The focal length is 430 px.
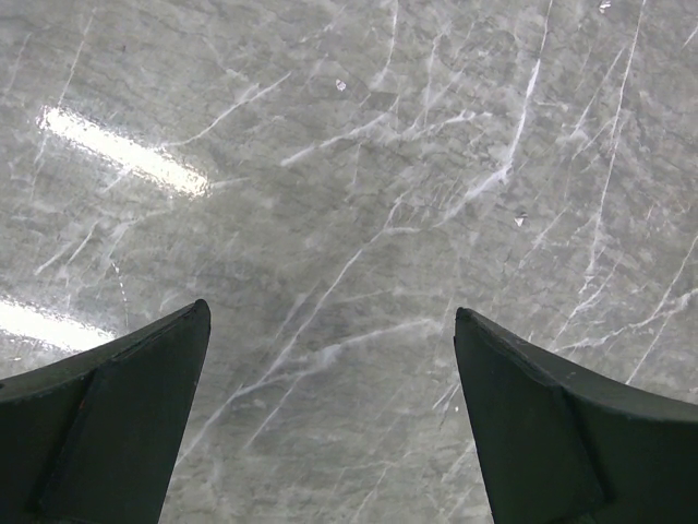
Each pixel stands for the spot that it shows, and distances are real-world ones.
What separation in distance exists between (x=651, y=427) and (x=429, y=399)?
0.945 ft

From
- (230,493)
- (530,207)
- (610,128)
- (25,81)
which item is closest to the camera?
(25,81)

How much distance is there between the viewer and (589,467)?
0.067 meters

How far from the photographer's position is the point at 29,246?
0.227 metres

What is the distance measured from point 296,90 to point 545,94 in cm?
20.8

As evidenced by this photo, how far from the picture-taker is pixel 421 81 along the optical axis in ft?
0.988

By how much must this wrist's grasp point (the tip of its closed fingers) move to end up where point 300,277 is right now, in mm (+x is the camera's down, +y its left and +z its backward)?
(-9, 25, -133)

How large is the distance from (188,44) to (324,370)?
0.722 ft

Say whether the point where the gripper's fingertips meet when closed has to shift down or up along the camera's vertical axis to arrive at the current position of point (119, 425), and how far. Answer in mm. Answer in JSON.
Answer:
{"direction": "down", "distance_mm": 17}

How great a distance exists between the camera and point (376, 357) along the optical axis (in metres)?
0.308

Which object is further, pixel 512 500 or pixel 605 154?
pixel 605 154

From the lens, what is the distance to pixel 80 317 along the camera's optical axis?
23.8 cm

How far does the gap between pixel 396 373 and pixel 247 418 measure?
0.110 metres

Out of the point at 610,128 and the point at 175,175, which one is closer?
the point at 175,175

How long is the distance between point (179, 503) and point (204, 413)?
0.196 feet

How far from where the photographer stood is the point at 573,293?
373 millimetres

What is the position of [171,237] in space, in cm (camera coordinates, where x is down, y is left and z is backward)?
(-1.6, 10.4, -25.2)

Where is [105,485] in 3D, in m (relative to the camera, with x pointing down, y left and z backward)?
(0.046, 0.050, -0.088)

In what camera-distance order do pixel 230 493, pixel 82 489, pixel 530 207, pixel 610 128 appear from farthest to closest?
pixel 610 128 > pixel 530 207 > pixel 230 493 > pixel 82 489

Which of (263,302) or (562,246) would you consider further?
(562,246)

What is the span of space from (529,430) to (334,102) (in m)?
0.242

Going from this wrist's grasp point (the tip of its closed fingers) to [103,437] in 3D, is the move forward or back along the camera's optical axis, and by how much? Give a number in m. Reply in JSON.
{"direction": "back", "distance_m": 0.063}

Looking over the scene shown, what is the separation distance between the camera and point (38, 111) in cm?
22.3

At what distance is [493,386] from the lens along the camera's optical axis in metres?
0.110

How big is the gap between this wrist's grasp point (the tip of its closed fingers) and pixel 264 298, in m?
0.134

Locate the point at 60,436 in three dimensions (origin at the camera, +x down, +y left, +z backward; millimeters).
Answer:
(30, 50, -74)

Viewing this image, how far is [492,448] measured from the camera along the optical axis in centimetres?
11.1
